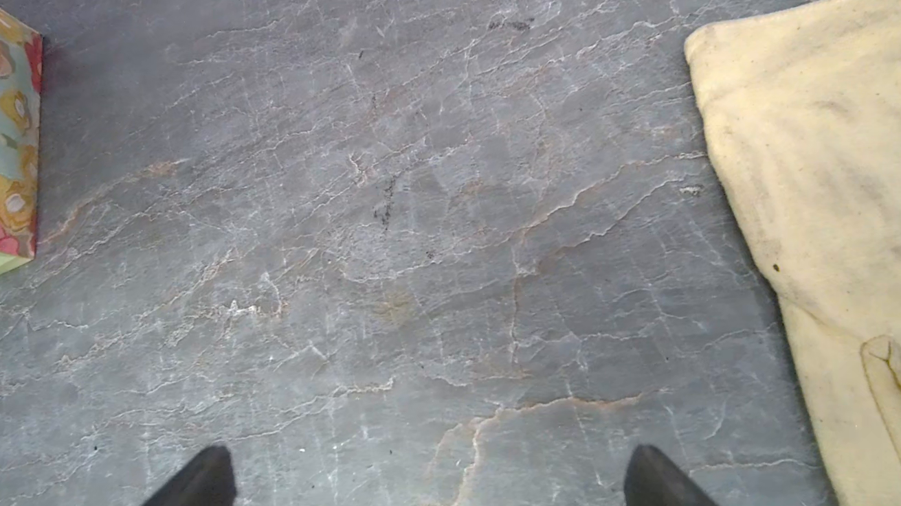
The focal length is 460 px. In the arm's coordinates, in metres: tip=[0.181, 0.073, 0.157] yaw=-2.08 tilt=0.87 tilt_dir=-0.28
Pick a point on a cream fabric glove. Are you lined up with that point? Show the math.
Cream fabric glove: at (895, 165)
Spot straight below the gripper: (500, 428)
Offset right in the picture ~ 0.189 m
Offset up in the picture ~ 0.106 m
Picture right, in the arm's axes = (cos(yaw), sin(yaw)) = (cos(-2.08), sin(-2.08)) = (-0.487, -0.873)
Picture up, in the arm's axes = (-sin(yaw), cos(yaw)) = (0.873, -0.487)
Move = offset right * picture right + offset up * picture up = 0.189 * (-0.487, -0.873) + 0.106 * (0.873, -0.487) = (0.000, -0.217) m
Goal = tip + move = (0.181, 0.073) + (0.000, -0.217) = (0.181, -0.144) m
Length of the move = sqrt(0.000**2 + (-0.217)**2) = 0.217 m
Lined up (within 0.02 m)? 0.217 >= 0.02, so no
